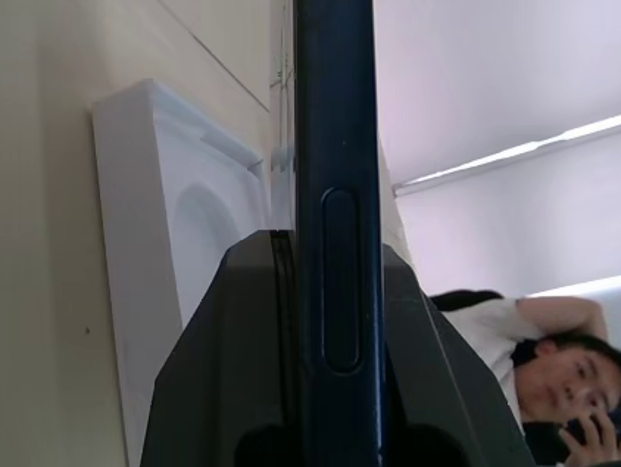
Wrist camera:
depth of point (x=152, y=195)	7 inches
depth to point (x=200, y=307)	3 inches
nearer the camera, point (x=242, y=323) or point (x=94, y=134)	Point (x=242, y=323)
